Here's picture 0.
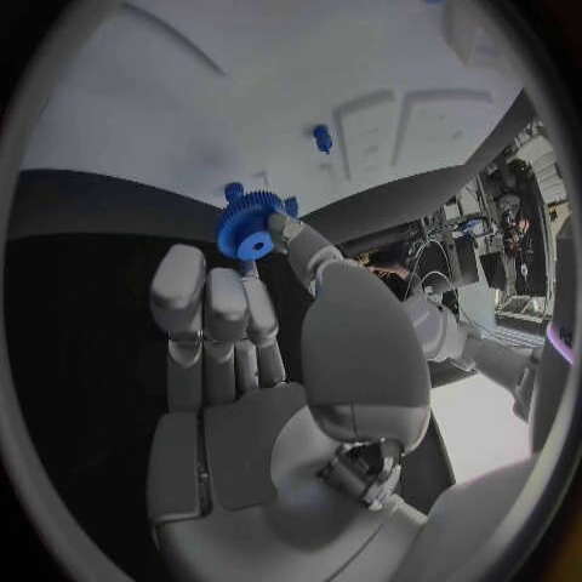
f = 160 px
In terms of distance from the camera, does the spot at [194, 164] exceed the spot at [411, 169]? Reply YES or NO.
NO
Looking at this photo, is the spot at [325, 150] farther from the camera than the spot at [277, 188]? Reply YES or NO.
NO
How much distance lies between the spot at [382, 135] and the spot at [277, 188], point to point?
13.3 centimeters
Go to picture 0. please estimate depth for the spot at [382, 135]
11.9 centimeters
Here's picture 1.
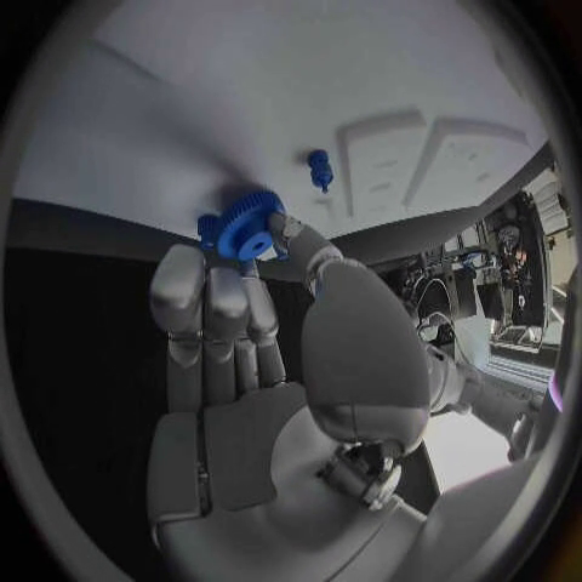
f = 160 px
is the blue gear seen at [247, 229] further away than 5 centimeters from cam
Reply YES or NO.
YES
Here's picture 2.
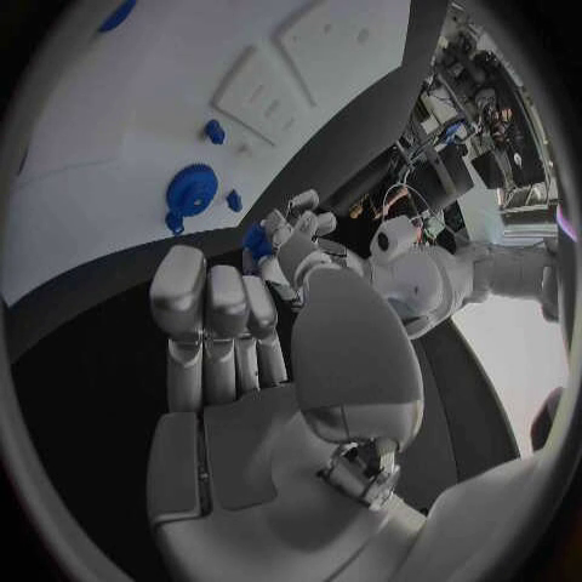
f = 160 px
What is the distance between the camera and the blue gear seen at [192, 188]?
14.4 centimeters
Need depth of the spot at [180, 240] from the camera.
23.2 centimeters
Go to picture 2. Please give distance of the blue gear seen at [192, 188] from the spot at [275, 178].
18.1 centimeters
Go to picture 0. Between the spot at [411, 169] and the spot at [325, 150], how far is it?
17.3 centimeters
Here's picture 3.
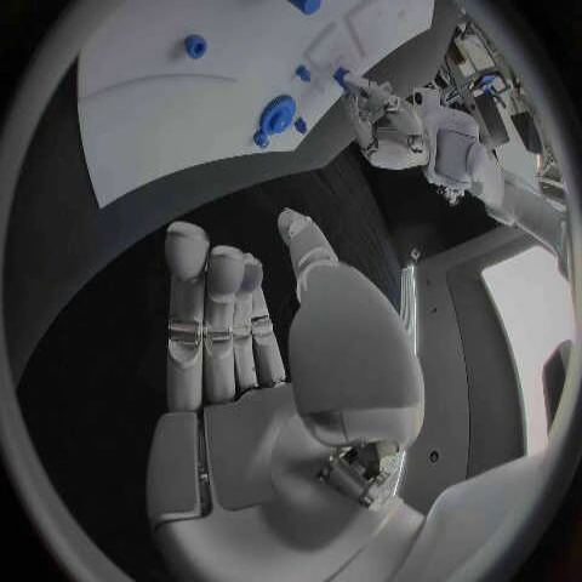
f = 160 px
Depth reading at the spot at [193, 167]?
18.8 centimeters
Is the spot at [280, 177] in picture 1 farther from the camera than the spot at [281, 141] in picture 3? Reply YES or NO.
NO
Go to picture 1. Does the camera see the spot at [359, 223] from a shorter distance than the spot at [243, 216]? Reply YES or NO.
NO
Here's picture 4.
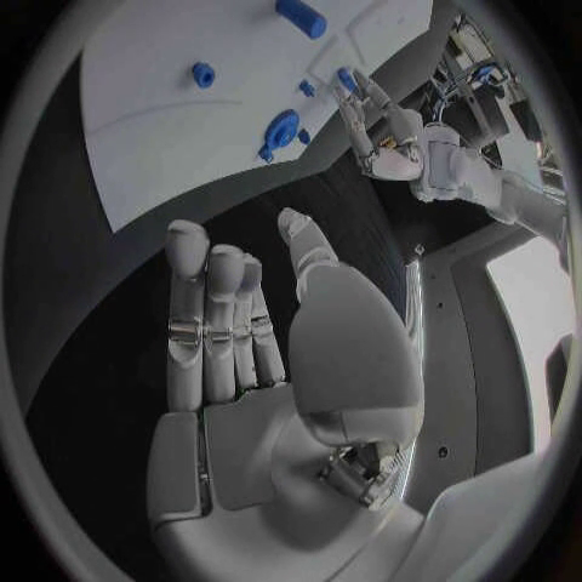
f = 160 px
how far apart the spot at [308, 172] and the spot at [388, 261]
181.8 centimeters
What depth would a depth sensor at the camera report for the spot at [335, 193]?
133.1 centimeters
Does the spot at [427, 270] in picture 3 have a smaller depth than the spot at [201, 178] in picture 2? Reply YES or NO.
NO
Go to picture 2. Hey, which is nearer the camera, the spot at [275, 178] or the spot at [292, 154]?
The spot at [292, 154]
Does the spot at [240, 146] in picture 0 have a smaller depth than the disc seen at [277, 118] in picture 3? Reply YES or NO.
YES
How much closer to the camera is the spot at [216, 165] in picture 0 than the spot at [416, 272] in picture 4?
203.5 centimeters
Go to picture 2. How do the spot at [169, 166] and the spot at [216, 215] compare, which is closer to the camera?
The spot at [169, 166]
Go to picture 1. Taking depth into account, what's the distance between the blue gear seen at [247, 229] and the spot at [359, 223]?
15.7 centimeters
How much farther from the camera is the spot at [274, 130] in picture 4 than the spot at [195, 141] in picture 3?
4.1 centimeters
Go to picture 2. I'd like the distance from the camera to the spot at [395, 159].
99.1 centimeters
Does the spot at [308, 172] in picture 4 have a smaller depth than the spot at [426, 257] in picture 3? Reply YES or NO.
YES
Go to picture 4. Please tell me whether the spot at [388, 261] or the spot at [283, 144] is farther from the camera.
The spot at [388, 261]
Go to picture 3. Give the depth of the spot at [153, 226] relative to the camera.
21.5 centimeters
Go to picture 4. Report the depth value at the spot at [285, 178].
45.5 centimeters
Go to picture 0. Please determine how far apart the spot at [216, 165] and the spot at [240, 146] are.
2.9 centimeters
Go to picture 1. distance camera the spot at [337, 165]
10.1 centimeters
